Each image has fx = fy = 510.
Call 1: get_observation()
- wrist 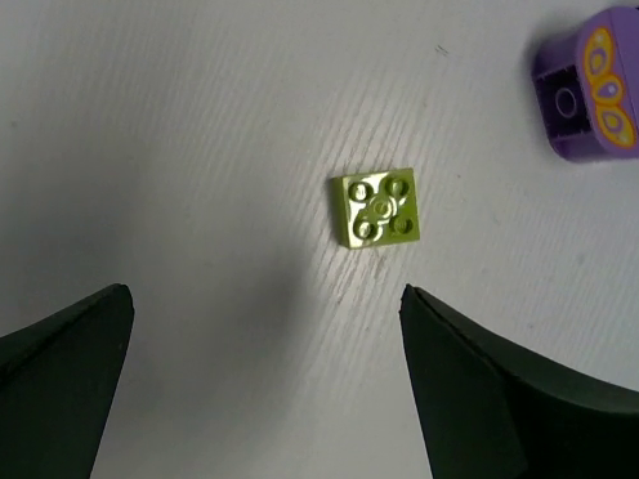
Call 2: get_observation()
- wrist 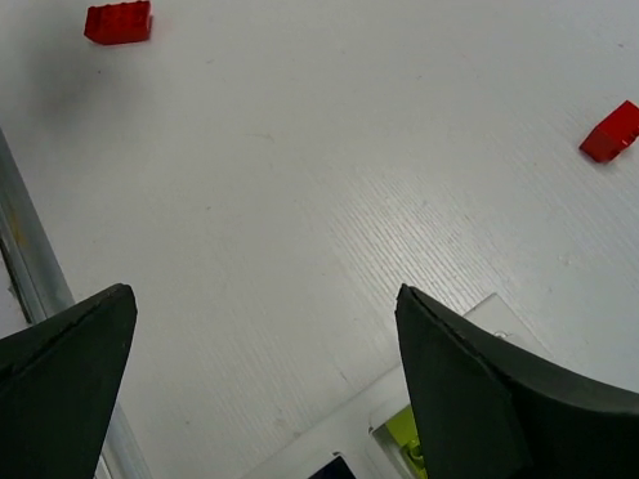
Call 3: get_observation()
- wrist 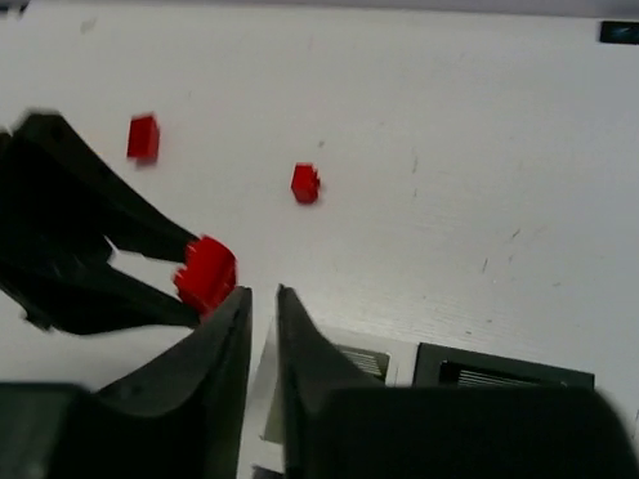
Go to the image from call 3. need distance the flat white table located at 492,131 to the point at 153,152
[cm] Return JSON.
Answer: {"result_cm": 40.1}
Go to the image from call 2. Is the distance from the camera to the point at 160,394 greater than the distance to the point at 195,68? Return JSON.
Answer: {"result": false}
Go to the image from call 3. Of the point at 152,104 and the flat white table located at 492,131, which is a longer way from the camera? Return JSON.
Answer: {"result": "point at 152,104"}
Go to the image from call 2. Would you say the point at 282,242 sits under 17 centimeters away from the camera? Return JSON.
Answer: {"result": false}
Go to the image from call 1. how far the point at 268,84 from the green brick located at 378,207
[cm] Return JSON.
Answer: {"result_cm": 7.3}
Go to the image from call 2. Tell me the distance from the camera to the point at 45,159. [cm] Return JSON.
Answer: {"result_cm": 44.8}
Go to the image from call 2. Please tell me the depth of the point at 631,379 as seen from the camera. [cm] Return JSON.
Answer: {"result_cm": 34.3}
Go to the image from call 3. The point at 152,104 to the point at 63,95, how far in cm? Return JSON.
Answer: {"result_cm": 15.8}
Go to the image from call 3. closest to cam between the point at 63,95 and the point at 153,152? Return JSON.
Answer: {"result": "point at 153,152"}
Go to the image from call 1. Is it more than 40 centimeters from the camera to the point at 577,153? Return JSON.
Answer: {"result": false}
